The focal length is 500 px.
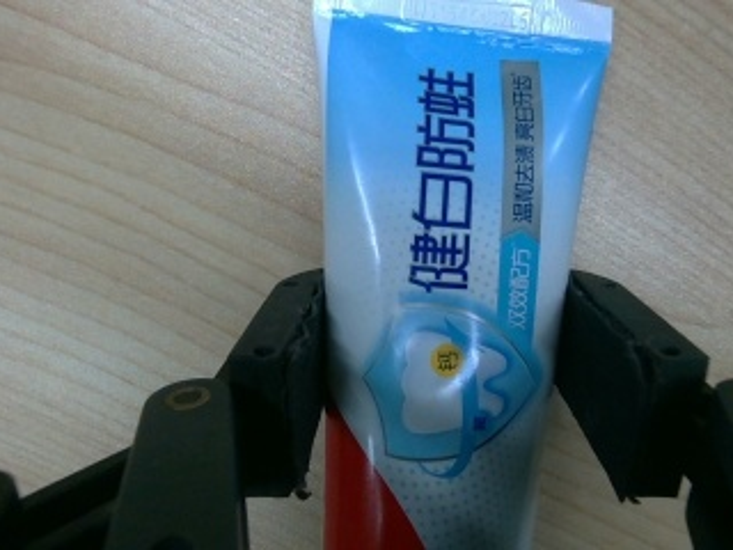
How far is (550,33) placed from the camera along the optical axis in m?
0.081

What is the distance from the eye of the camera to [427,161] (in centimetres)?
7.5

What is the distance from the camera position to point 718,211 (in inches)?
3.94

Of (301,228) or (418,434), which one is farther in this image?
(301,228)

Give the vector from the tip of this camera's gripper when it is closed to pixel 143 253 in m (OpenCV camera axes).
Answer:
(-0.065, -0.011, 0.000)

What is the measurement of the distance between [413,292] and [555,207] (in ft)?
0.087

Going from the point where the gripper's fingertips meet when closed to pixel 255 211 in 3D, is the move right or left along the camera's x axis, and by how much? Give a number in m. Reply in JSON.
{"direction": "left", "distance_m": 0.041}

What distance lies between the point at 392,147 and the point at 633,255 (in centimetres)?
6.2

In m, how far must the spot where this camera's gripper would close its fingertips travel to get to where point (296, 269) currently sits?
0.033

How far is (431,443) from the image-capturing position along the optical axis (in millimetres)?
72

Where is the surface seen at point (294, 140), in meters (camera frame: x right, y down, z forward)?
(-0.015, -0.028, 0.106)

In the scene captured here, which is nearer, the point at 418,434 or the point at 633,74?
the point at 418,434

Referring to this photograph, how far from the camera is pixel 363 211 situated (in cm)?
7.6

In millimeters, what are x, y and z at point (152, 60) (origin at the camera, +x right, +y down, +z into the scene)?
(-45, -45, 108)

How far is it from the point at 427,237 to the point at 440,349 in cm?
1.7

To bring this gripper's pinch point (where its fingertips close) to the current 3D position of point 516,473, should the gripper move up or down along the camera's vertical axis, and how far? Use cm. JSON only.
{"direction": "down", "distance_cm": 2.4}

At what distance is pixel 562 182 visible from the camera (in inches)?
3.03

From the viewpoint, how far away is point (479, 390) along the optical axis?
72 millimetres

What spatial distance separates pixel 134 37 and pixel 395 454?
0.324 feet

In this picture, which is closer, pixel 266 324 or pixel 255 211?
pixel 266 324

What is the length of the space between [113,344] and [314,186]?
0.188ft

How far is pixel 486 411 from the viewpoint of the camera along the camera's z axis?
7.3 centimetres

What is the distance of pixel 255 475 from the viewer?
72 mm

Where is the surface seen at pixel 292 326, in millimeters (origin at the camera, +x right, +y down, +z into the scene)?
(-11, 7, 73)
